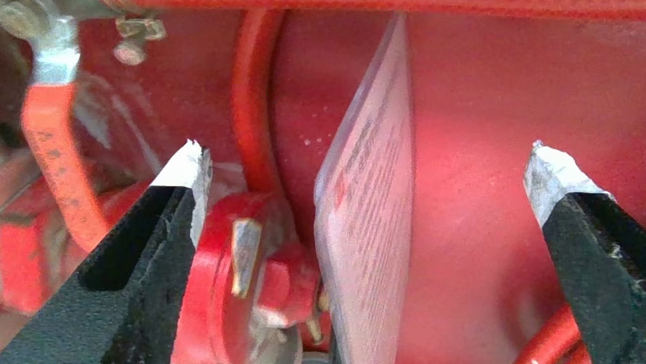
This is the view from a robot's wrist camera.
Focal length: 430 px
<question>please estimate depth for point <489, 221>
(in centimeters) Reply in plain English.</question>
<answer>The camera sees point <489, 221> at a depth of 26.1 cm.</answer>
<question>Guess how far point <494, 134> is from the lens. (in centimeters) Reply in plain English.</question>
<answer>In camera coordinates, point <494, 134> has a depth of 22.7 cm.</answer>
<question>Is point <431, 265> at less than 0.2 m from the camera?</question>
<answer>no</answer>
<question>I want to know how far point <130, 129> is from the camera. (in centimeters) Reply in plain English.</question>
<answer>Point <130, 129> sits 30.7 cm from the camera.</answer>
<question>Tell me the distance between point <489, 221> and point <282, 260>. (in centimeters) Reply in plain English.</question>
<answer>Going straight from point <489, 221> to point <282, 260> covers 13.1 cm.</answer>
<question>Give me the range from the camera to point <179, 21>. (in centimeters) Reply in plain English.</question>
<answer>The distance from the camera to point <179, 21> is 24.5 cm.</answer>
